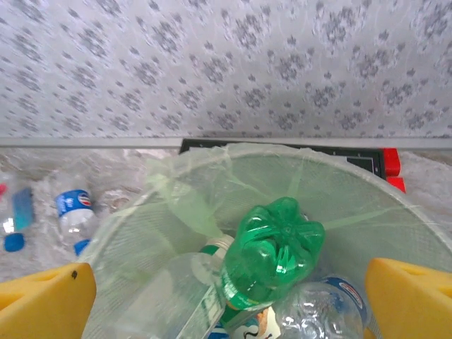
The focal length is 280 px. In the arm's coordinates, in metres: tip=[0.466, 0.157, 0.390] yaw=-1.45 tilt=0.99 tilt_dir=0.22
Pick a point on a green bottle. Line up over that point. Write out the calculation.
Green bottle: at (272, 256)
Where the gripper would land: (259, 308)
Offset right in the picture ~ 0.014 m
Offset up in the picture ~ 0.025 m
Picture right, in the arm's axes = (cos(yaw), sin(yaw)) = (cos(-1.45), sin(-1.45)) = (0.121, -0.993)
Picture up, in the arm's axes = (-sin(yaw), cos(yaw)) = (0.993, 0.121)
Move = offset right * picture right + offset up * picture up = 0.014 * (0.121, -0.993) + 0.025 * (0.993, 0.121) = (0.027, -0.011) m
Goal = tip + move = (0.466, 0.157) + (0.027, -0.011) = (0.493, 0.146) m
Length of the move = sqrt(0.027**2 + (-0.011)**2) = 0.029 m
Lined up to begin with (within 0.02 m)? 0.029 >= 0.02, so no
